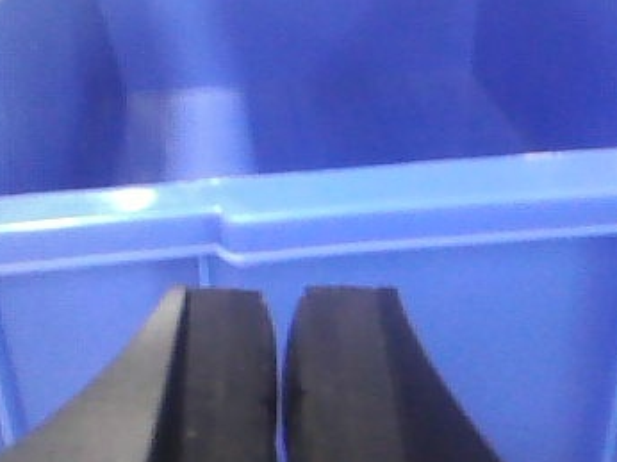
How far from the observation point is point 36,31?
0.47 meters

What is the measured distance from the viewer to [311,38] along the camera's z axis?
691 mm

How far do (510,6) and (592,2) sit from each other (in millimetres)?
127

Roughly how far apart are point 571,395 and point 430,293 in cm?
7.0

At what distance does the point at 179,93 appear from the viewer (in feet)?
2.28

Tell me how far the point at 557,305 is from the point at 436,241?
5.5 centimetres

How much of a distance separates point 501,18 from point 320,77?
15.0cm

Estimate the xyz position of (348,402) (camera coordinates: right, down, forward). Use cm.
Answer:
(0.4, 1.7, 9.1)

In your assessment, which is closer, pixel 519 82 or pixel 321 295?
pixel 321 295

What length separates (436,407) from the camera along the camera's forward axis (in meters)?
0.09

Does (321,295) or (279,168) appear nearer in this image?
(321,295)

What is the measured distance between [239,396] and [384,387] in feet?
0.05

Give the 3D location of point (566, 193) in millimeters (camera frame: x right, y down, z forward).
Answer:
(74, -11, 259)

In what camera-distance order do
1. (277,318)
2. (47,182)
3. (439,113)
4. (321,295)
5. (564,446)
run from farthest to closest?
1. (439,113)
2. (47,182)
3. (564,446)
4. (277,318)
5. (321,295)

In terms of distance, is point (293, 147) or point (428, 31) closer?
point (293, 147)

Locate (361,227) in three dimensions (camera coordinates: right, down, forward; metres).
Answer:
(0.015, -0.001, 0.256)

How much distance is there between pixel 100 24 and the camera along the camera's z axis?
0.65 m

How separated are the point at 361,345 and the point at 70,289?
0.592 ft

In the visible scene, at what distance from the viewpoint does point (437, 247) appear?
27.2 cm

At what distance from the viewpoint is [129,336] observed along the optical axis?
27.6cm

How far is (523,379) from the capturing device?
1.013 ft

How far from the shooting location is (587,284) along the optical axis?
0.29 metres

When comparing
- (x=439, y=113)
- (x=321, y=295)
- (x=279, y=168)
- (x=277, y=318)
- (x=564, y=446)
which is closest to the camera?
(x=321, y=295)
